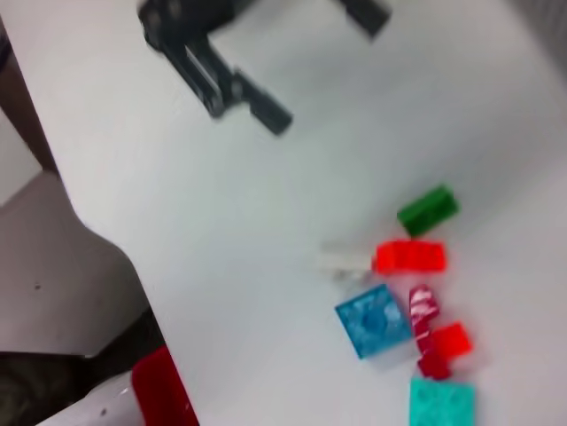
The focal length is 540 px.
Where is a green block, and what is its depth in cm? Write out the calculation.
Location: (420, 216)
Endpoints: (404, 226), (453, 196)
Size in pixels = sqrt((453 - 404)^2 + (226 - 196)^2) = 57 px
Real size: about 3.1 cm
Distance = focal length * real size / size in pixels = 540 * 3.1 / 57 = 29.4 cm
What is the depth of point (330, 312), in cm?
31.0
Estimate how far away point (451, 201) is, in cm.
30.0
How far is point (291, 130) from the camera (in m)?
0.348
